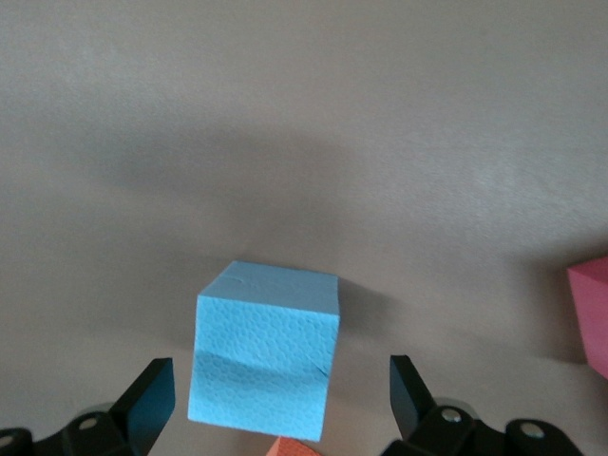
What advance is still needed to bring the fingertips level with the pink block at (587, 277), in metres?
0.020 m.
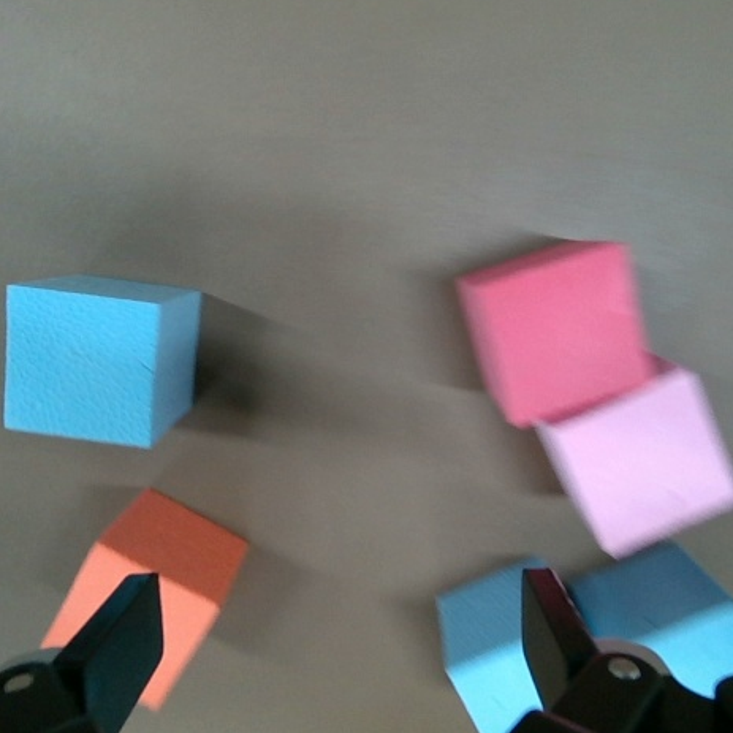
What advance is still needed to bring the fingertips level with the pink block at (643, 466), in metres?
0.090 m.
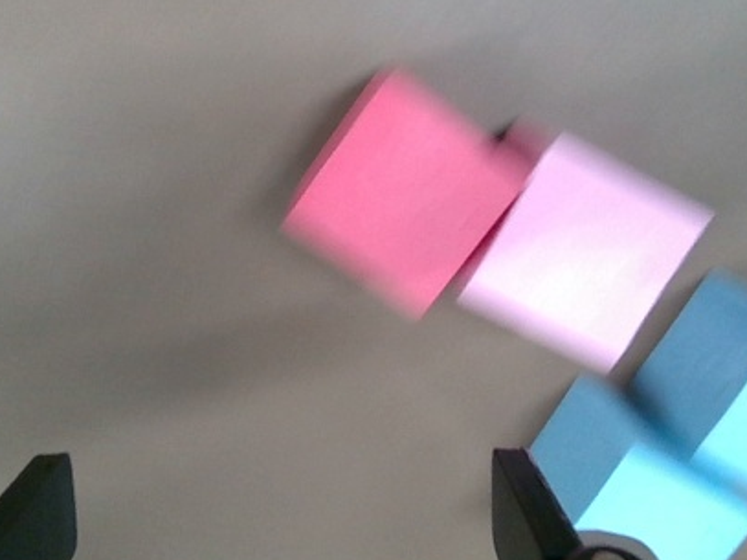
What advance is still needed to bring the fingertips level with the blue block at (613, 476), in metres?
0.095 m.
